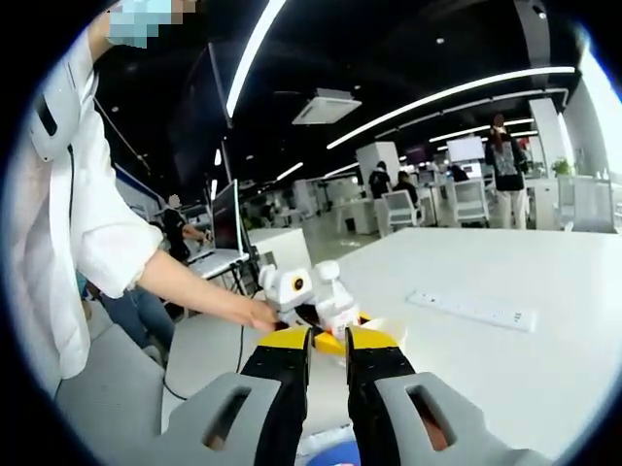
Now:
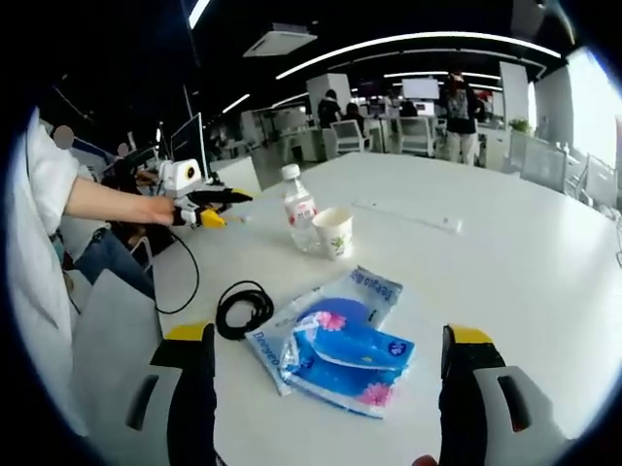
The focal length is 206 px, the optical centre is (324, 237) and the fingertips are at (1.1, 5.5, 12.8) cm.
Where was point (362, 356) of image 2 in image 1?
out of view
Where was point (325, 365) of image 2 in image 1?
out of view
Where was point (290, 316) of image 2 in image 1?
[303, 452]
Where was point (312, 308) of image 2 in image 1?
[334, 449]
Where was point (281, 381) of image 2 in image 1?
out of view
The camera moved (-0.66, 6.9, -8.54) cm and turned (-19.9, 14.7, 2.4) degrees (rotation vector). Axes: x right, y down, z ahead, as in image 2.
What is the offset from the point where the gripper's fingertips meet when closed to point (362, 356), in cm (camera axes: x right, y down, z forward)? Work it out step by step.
Same point in image 1: out of view, so can't triangulate
Estimated depth ≈ 20.1 cm
Right of the camera ≈ 4.3 cm
Down from the camera ≈ 13.5 cm
From the fingertips = (right, down, depth) - fingertips = (4.3, 13.5, 20.1) - (1.1, 5.5, 12.8) = (3.2, 8.0, 7.3) cm
Would the fingertips close on that exact spot? no
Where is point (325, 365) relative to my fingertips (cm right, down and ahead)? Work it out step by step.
Same point in image 1: out of view, so can't triangulate
Estimated depth ≈ 20.2 cm
Right of the camera ≈ 0.1 cm
Down from the camera ≈ 14.7 cm
From the fingertips = (right, down, depth) - fingertips = (0.1, 14.7, 20.2) - (1.1, 5.5, 12.8) = (-1.0, 9.2, 7.4) cm
Would the fingertips close on that exact spot? no
